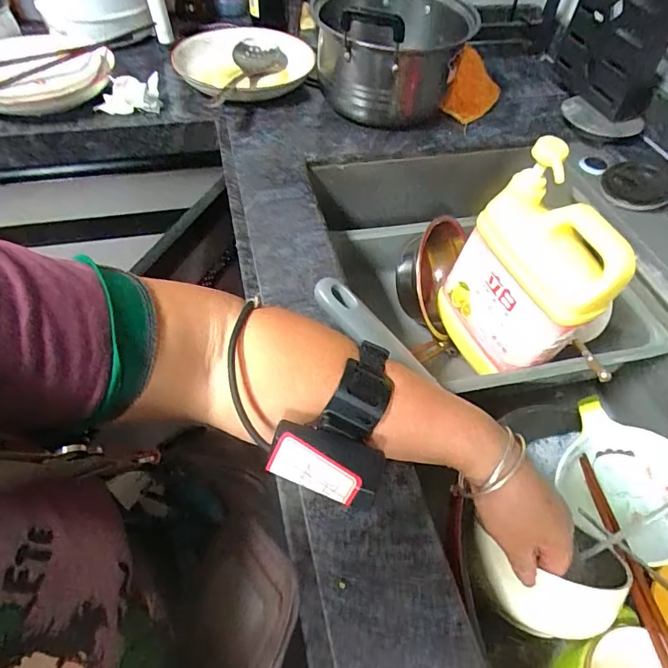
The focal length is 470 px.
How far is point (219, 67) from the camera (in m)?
0.678
